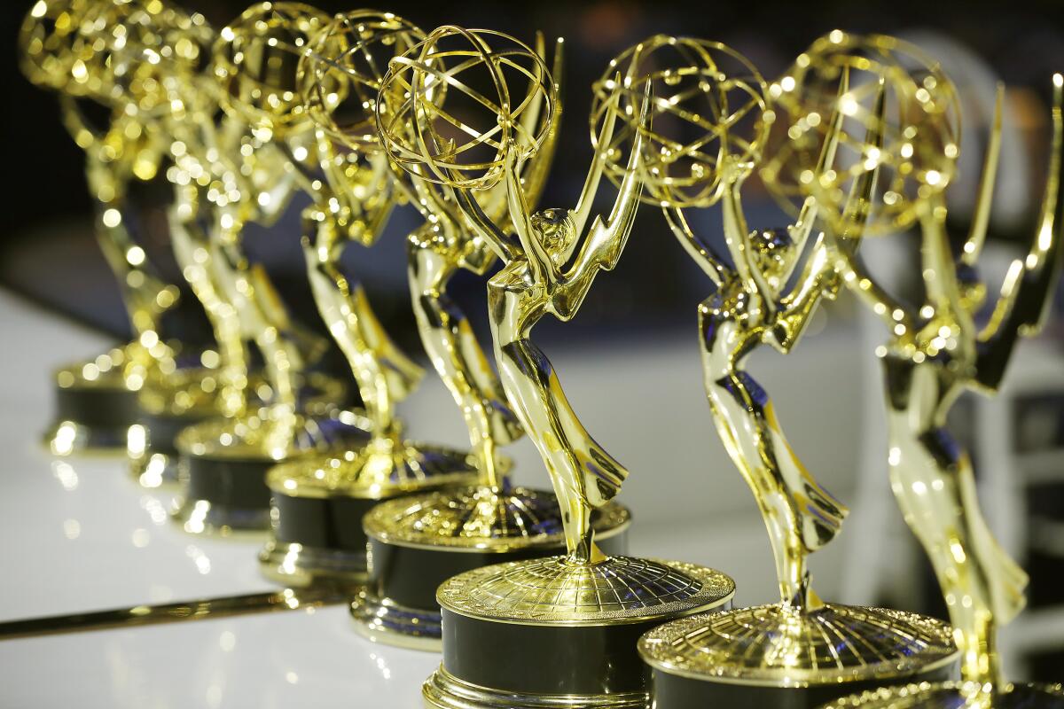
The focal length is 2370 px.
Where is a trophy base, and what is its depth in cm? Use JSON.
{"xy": [456, 550], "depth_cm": 143.1}
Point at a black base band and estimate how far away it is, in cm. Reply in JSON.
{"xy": [547, 656], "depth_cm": 125.0}
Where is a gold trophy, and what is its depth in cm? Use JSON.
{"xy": [474, 390], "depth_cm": 153.4}
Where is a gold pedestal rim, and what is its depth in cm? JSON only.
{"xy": [801, 645], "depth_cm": 114.7}
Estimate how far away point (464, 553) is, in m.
1.43
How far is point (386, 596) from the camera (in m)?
1.49
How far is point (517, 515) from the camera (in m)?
1.45
